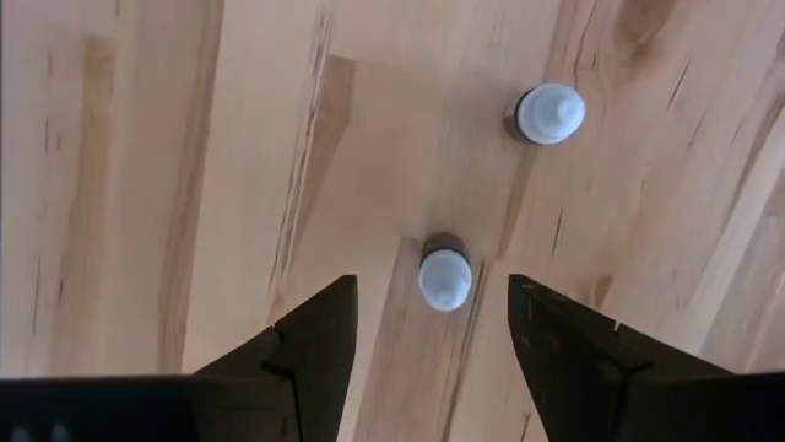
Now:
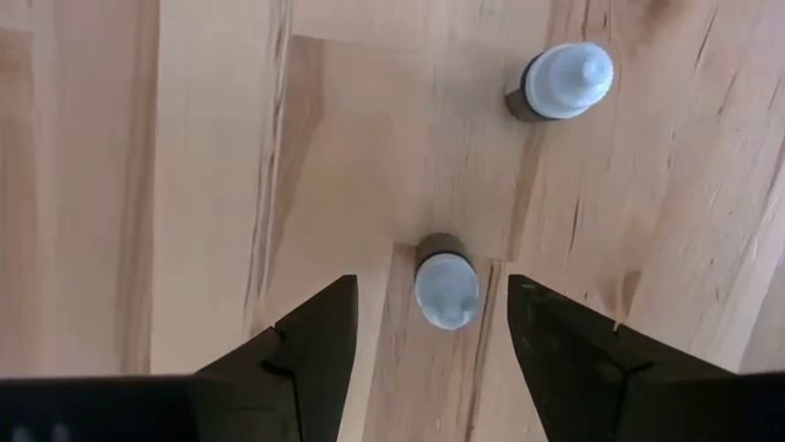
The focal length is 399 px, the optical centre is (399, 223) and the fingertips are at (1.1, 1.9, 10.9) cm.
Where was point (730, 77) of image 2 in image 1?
[699, 117]
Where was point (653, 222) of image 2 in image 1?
[625, 235]
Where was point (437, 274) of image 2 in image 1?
[437, 266]
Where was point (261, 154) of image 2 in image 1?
[295, 152]
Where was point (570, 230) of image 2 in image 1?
[553, 237]
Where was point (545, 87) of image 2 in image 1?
[531, 118]
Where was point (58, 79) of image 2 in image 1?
[131, 78]
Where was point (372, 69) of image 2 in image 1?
[394, 87]
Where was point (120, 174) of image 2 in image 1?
[176, 163]
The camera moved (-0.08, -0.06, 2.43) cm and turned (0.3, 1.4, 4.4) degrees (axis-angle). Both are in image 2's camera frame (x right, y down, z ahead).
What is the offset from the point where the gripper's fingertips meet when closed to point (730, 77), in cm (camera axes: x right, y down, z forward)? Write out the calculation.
In image 1: (699, 117)
Lens distortion: small
With the camera's turn undone = (699, 117) rotated by (-0.3, -1.4, -4.4) degrees = (675, 99)
Parallax in x = 675 - 730 = -55 px
Pixels from centre = 675 - 399 = 276 px
Depth = (focal length * move right - pixels from centre * move ahead) / parallax = (399 * (-0.08) - 276 * 2.43) / (-55) = (-31.92 - 670.68) / (-55) = -702.6 / (-55) = 12.8 cm
Right of the camera: about 10.8 cm
Down from the camera: about -4.7 cm
From the fingertips = (right, down, depth) - fingertips = (10.8, -4.7, 12.8) - (1.1, 1.9, 10.9) = (9.7, -6.6, 1.9) cm
Between the fingers? no
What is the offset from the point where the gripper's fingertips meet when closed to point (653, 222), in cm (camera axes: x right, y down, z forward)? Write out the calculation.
In image 1: (625, 235)
Lens distortion: small
With the camera's turn undone = (625, 235) rotated by (-0.3, -1.4, -4.4) degrees = (613, 220)
Parallax in x = 613 - 653 = -40 px
Pixels from centre = 613 - 399 = 214 px
Depth = (focal length * move right - pixels from centre * move ahead) / parallax = (399 * (-0.08) - 214 * 2.43) / (-40) = (-31.92 - 520.02) / (-40) = -551.94 / (-40) = 13.8 cm
Right of the camera = (x - centre x) * depth / focal length = (653 - 399) * 13.8 / 399 = 8.8 cm
Down from the camera = (y - centre y) * depth / focal length = (222 - 223) * 13.8 / 399 = 0.0 cm
From the fingertips = (right, down, depth) - fingertips = (8.8, 0.0, 13.8) - (1.1, 1.9, 10.9) = (7.7, -1.9, 2.9) cm
Between the fingers? no
